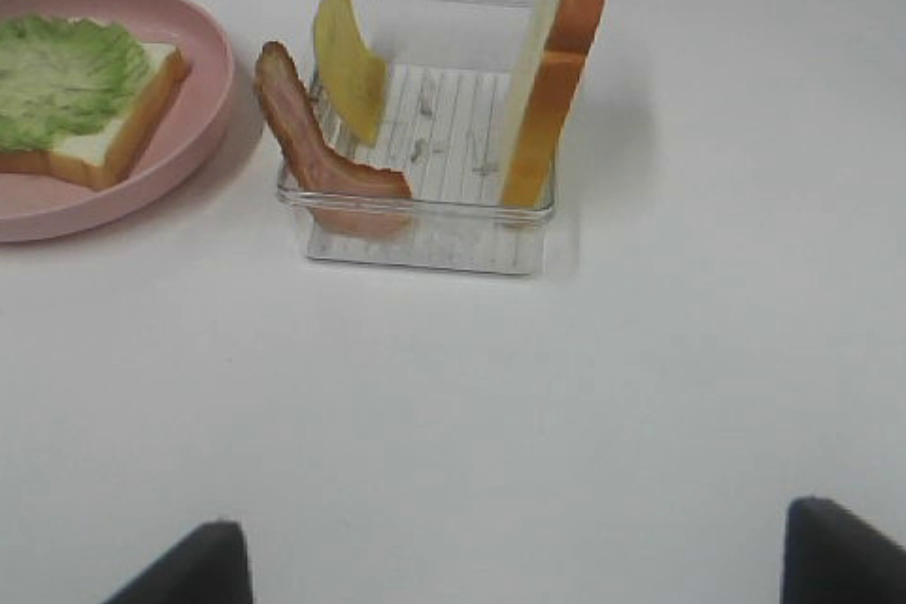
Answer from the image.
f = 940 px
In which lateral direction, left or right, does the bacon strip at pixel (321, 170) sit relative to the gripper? Left
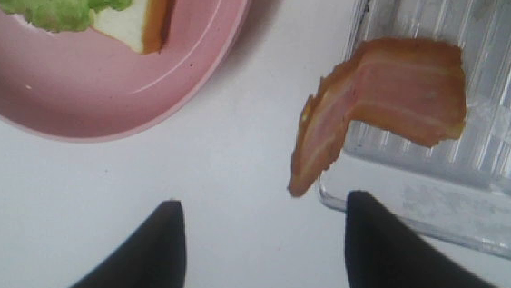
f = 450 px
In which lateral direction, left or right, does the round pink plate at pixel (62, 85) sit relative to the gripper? Left
